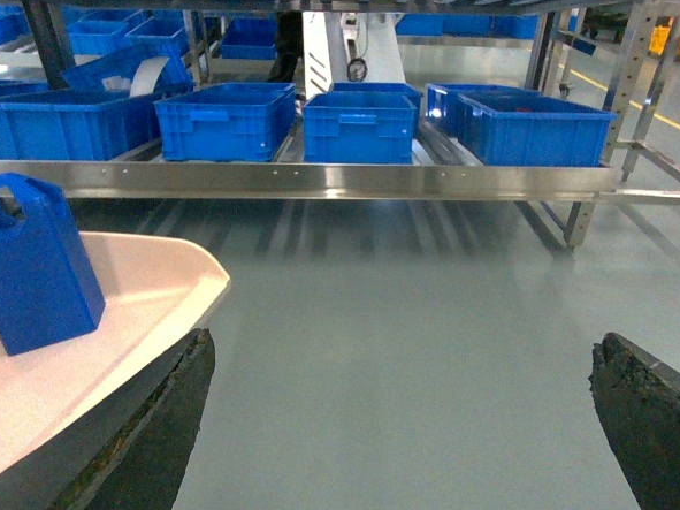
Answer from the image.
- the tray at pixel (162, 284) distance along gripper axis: 6.6 inches.
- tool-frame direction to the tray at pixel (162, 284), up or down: Down.
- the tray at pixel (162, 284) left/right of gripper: Left.
